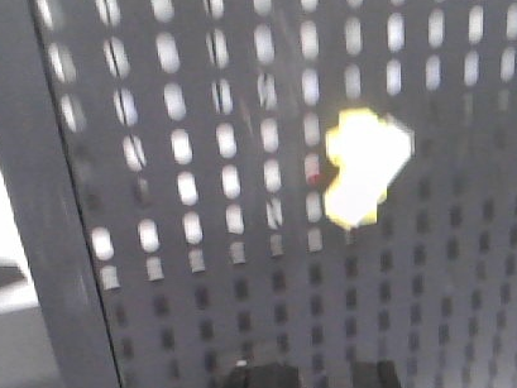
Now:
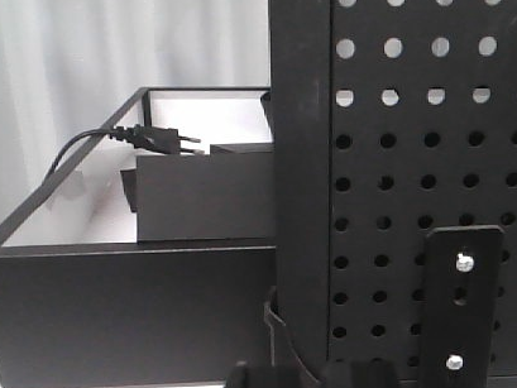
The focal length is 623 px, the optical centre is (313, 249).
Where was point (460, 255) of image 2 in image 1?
hidden
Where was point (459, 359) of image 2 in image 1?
out of view
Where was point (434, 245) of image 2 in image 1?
[222, 377]
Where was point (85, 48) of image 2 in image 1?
out of view
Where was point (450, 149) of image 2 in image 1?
[220, 300]
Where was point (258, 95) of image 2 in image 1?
hidden
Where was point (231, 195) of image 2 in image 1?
[24, 341]
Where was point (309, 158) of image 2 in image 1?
[87, 334]
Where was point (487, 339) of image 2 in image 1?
out of view
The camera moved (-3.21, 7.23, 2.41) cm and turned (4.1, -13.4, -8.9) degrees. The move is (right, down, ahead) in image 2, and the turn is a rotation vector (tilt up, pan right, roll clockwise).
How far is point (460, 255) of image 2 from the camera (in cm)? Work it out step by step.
In image 1: hidden, so can't triangulate
Depth: about 23.9 cm
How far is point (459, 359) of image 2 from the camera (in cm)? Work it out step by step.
In image 1: out of view, so can't triangulate
Depth: about 25.8 cm
